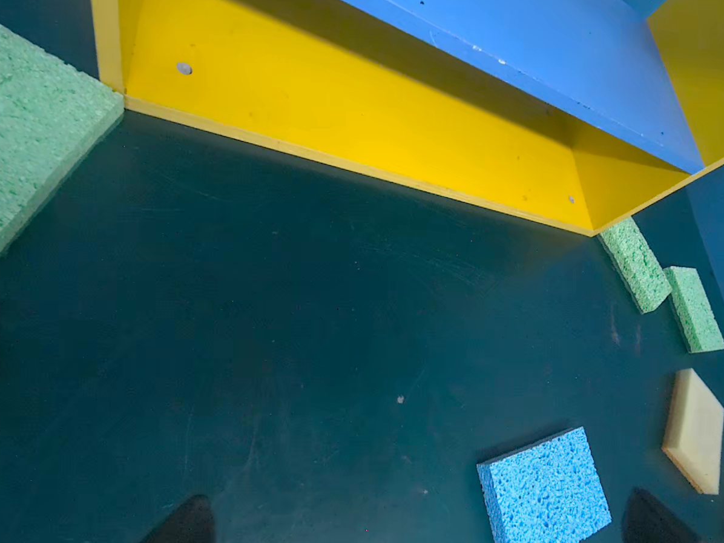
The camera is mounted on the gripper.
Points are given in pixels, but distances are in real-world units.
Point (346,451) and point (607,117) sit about 30.4 cm from each other.
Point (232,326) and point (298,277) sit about 5.5 cm from each other.
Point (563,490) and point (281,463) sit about 22.8 cm from each other.
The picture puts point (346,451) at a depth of 27.5 cm.
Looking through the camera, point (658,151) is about 33.5 cm away.
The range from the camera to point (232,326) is 27.4 cm.
